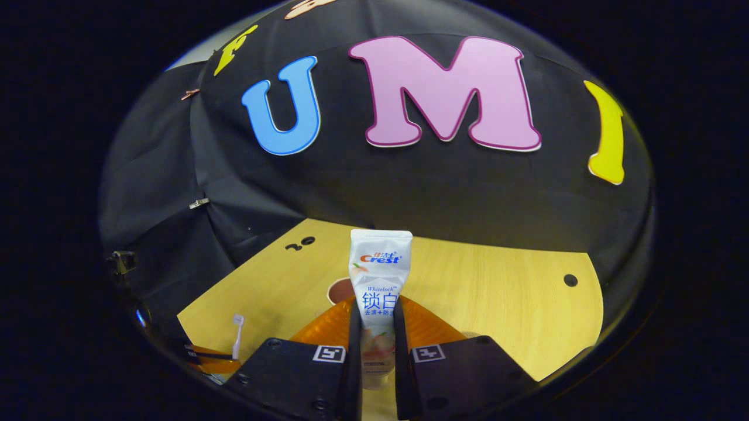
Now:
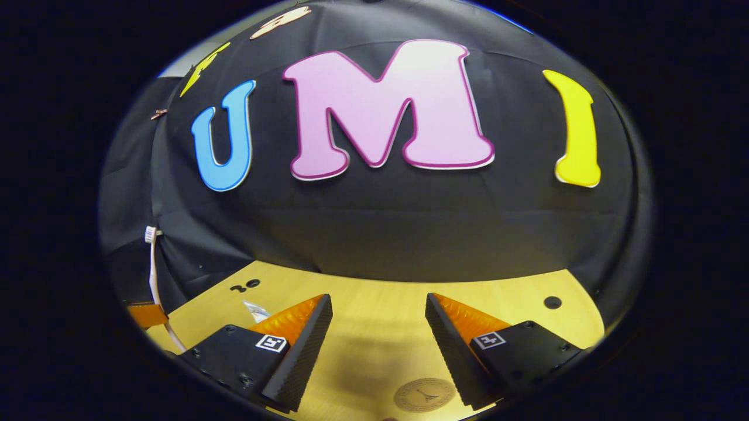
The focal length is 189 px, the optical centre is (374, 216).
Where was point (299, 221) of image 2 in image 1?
[365, 183]
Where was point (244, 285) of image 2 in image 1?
[300, 243]
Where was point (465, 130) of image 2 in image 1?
[520, 120]
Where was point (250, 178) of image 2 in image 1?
[317, 143]
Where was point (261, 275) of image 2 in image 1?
[315, 232]
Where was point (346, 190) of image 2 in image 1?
[415, 158]
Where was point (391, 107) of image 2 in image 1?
[460, 93]
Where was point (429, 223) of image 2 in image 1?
[482, 193]
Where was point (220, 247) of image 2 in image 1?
[271, 207]
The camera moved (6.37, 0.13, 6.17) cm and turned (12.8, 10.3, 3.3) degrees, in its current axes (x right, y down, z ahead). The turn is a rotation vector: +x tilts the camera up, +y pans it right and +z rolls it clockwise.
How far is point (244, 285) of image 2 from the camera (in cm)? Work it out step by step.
Same point in image 1: (300, 243)
Lens distortion: too large to triangulate
Estimated depth ~ 44.6 cm
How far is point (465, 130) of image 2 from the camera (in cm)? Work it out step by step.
Same point in image 1: (520, 120)
Lens distortion: too large to triangulate
Estimated depth ~ 24.5 cm
